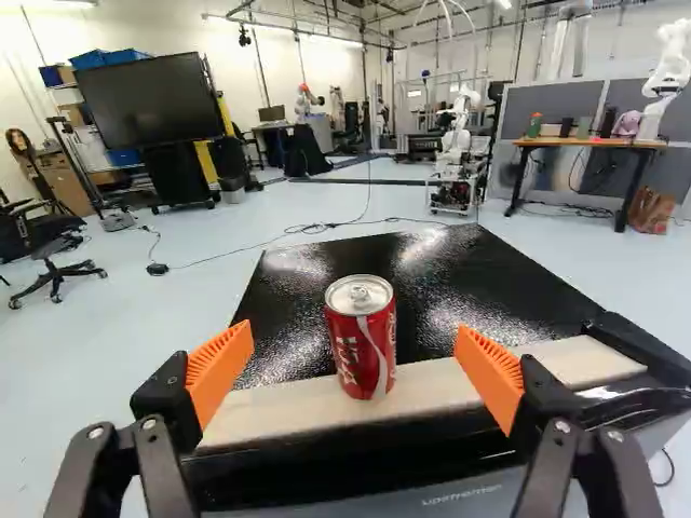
What's the distance from my viewpoint to the spot at pixel (362, 201)? Report lengths in m. Leave out the unit. 3.60
Which is nearer to the camera, would you say: the spot at pixel (130, 339) or the spot at pixel (138, 225)? spot at pixel (130, 339)
Need depth of the spot at pixel (577, 258) from the camera. Report lengths in m. Leave out the unit. 1.89
Work out how far the spot at pixel (120, 173) is from the camera's viewpoint. Report lengths in m. Leave out the unit. 4.37
How far is the spot at pixel (226, 226) from where the picture was taken? Report lengths in m. Leave out the unit. 3.17
Estimate how far from the lens the spot at pixel (561, 227) is. Report lengths in m. Leave out the unit. 2.39
How distant is the spot at pixel (362, 201) from the spot at pixel (561, 227)? Report lengths in m. Leave out the unit. 2.27
